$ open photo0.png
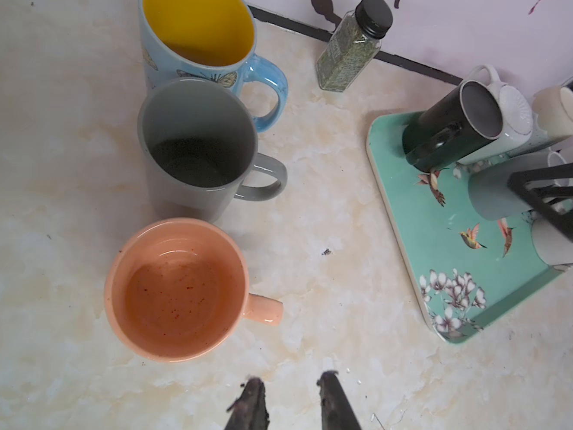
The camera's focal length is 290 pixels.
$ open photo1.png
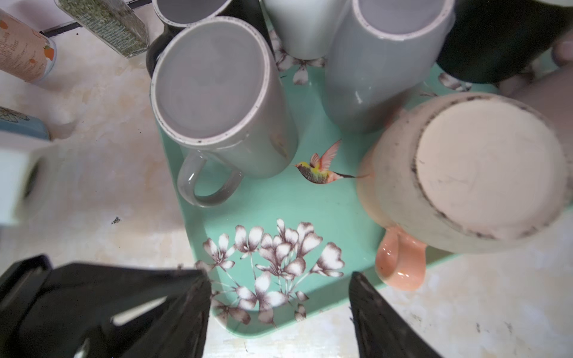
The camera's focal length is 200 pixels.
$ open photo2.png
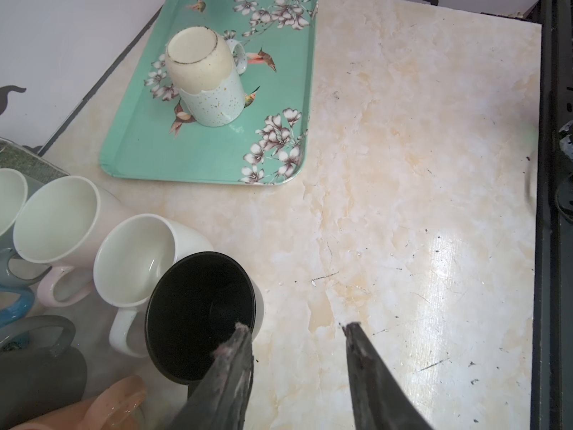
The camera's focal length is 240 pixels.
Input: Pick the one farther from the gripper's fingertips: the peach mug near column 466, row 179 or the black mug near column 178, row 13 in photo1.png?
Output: the black mug
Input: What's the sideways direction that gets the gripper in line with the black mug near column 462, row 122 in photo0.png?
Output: right
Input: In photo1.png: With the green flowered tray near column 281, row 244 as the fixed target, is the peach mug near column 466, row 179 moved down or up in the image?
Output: down
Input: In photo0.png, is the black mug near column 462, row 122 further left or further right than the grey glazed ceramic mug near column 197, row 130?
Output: right
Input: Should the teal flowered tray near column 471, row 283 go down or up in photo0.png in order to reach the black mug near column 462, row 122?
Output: up
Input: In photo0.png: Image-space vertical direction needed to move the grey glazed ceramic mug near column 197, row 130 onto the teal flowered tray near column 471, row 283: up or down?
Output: down
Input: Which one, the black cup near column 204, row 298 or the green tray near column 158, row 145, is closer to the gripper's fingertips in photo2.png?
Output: the black cup
